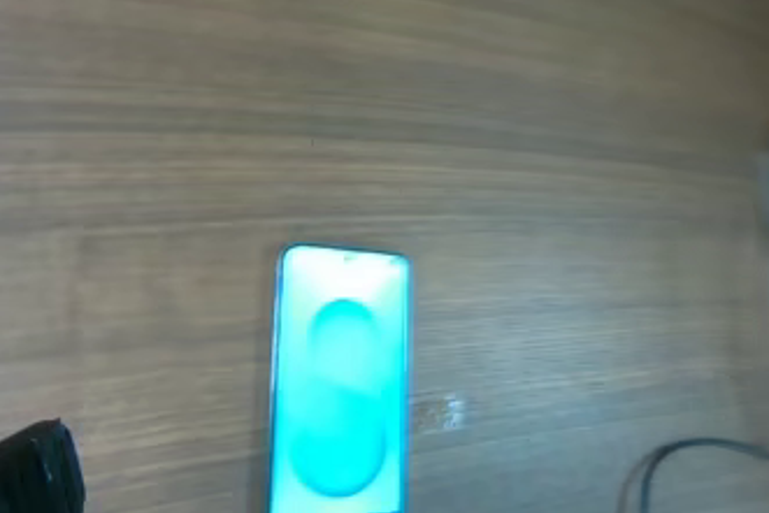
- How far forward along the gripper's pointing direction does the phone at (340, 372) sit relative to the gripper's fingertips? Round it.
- 22 cm
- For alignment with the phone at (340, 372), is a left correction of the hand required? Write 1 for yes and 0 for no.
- 1
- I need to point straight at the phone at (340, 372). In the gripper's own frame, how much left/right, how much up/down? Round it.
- 6 cm to the left; 17 cm down
